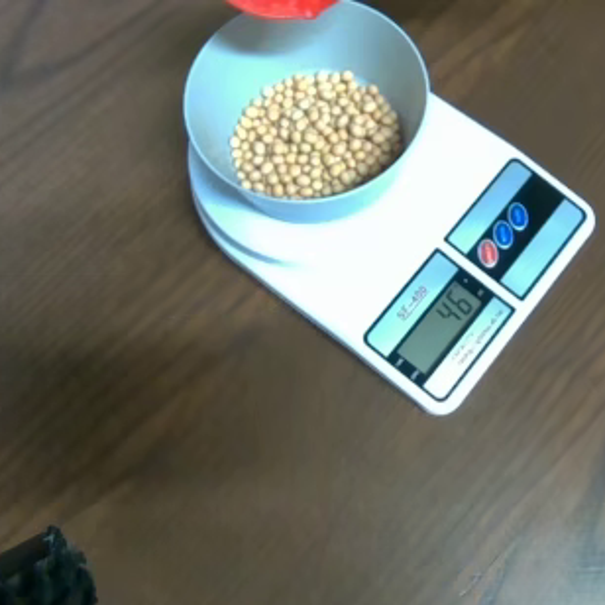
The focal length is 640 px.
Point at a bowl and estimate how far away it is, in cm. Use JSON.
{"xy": [264, 50], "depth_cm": 33.8}
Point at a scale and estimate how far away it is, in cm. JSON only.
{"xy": [421, 275], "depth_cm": 34.8}
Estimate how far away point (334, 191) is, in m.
0.33
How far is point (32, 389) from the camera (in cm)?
35.5
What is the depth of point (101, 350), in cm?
36.1
